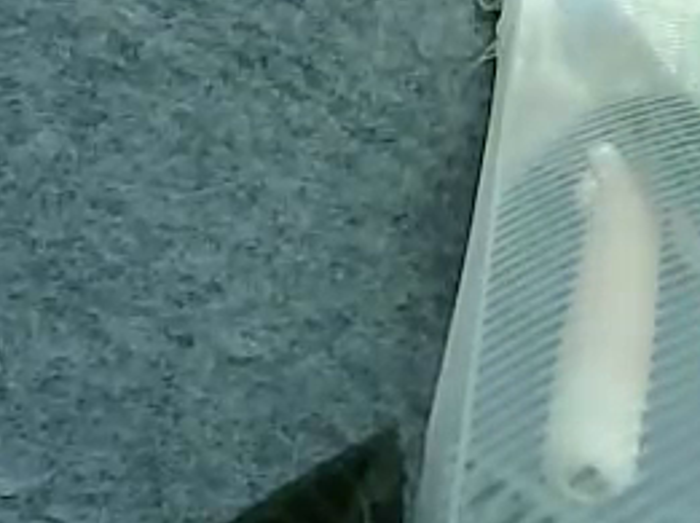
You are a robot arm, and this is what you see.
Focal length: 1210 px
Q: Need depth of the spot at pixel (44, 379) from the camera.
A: 9.7 in
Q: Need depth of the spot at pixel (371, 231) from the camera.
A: 9.8 in
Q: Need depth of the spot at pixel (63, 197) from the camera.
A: 9.6 in
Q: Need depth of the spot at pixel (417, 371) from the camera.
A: 9.8 in
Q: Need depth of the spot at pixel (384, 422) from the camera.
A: 9.8 in
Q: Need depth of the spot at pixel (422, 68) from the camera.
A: 9.7 in
